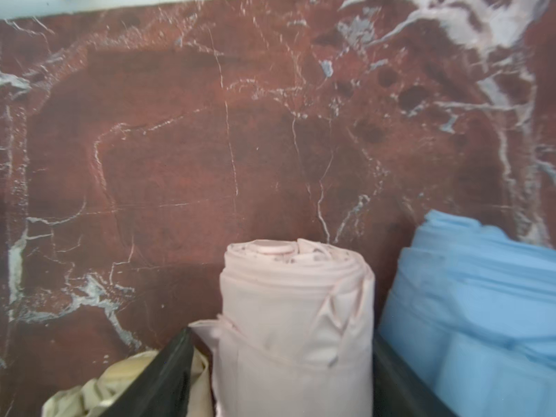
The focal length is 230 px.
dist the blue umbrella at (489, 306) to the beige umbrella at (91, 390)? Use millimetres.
154 mm.
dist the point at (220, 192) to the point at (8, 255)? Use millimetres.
150 mm.
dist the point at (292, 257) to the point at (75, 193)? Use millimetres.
148 mm.
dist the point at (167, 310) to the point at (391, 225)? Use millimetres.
128 mm.
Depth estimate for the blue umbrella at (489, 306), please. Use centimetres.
7.3 cm.
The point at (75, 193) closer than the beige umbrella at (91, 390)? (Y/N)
N.
